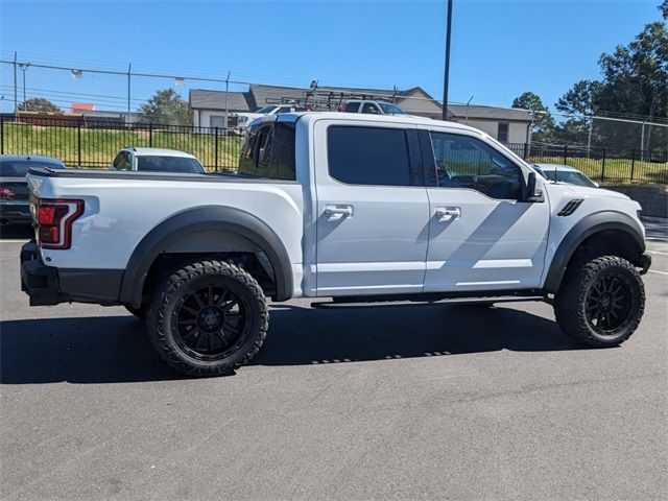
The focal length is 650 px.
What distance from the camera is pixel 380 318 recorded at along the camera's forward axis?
692cm

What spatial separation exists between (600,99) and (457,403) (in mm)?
54968

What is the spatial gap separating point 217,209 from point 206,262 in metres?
0.41

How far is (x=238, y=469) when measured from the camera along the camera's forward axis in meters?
3.46

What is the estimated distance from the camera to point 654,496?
10.9 ft

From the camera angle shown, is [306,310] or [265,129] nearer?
[265,129]

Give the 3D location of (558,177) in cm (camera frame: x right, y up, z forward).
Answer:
(515, 166, 1482)

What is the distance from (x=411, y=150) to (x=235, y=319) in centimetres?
200

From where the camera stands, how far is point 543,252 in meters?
5.75

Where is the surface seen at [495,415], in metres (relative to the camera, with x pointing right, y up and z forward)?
(1.07, -1.10, 4.30)

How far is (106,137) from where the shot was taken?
2214cm

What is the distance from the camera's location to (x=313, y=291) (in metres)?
5.09

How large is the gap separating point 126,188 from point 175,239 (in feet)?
1.58

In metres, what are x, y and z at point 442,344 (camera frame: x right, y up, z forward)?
(1.00, -0.88, 6.00)

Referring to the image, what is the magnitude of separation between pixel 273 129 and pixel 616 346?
12.3 feet

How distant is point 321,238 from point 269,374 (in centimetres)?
113

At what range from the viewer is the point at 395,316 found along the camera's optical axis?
277 inches

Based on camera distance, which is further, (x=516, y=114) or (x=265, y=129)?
(x=516, y=114)

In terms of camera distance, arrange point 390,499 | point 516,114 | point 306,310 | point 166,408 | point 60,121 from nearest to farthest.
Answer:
point 390,499, point 166,408, point 306,310, point 60,121, point 516,114

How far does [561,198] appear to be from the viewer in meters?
5.77

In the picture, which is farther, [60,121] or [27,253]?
[60,121]

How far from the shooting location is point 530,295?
19.0 ft

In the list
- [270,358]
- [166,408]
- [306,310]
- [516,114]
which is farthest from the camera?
[516,114]
